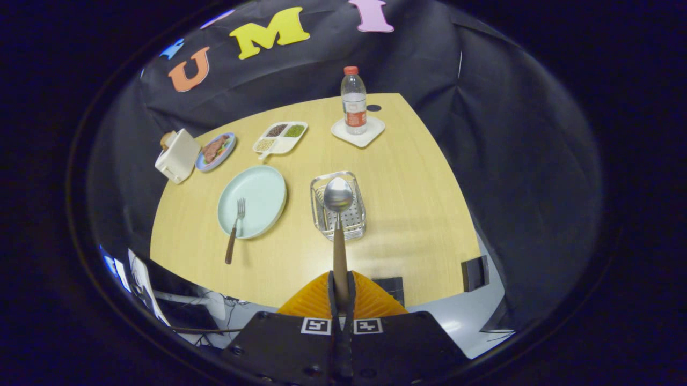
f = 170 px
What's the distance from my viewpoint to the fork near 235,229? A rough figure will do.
about 0.31 meters
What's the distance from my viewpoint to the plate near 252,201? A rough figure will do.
about 0.38 meters
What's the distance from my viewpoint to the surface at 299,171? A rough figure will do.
about 0.42 meters
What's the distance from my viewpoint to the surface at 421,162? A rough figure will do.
about 0.39 meters
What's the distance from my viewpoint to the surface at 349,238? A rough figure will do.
about 0.31 meters
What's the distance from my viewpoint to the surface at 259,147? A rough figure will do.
about 0.48 meters
